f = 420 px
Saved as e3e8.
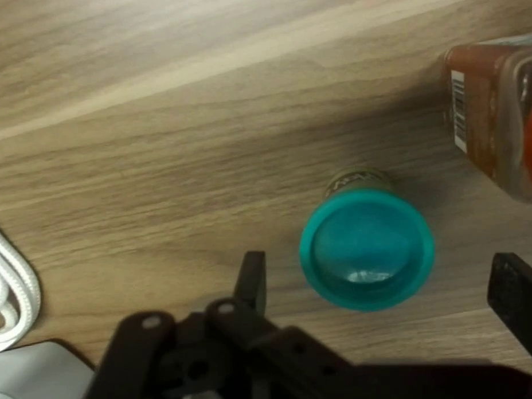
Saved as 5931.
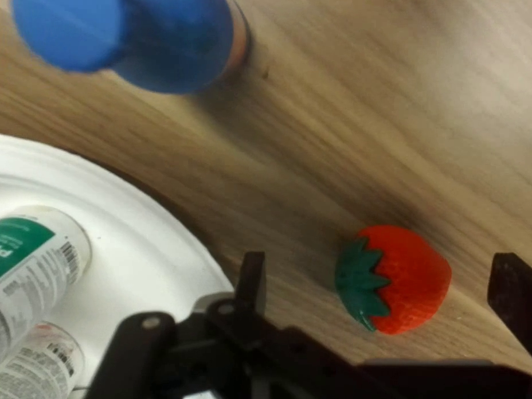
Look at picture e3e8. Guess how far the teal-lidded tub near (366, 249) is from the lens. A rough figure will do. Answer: 16cm.
